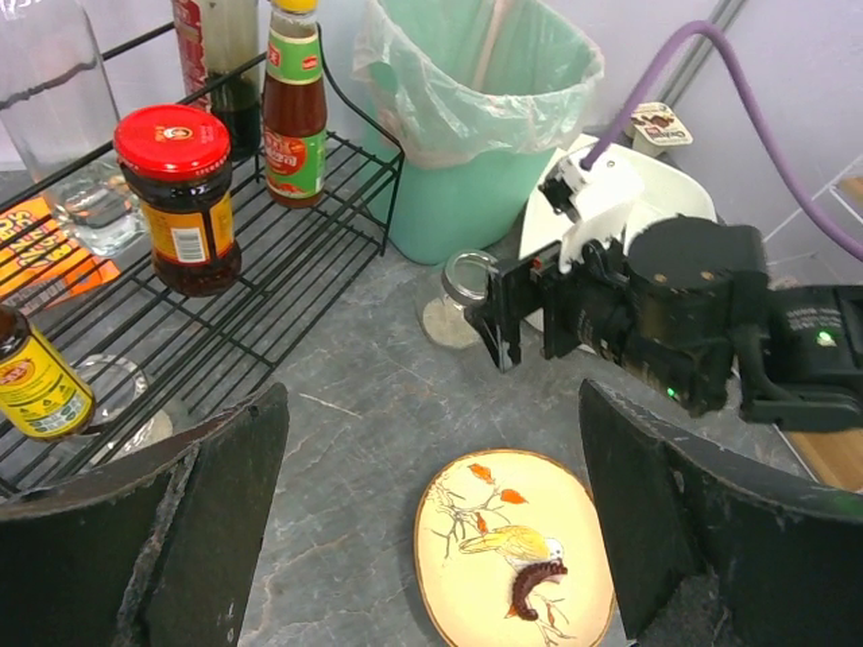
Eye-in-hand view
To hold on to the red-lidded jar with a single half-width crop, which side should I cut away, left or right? right
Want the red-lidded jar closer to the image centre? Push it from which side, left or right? left
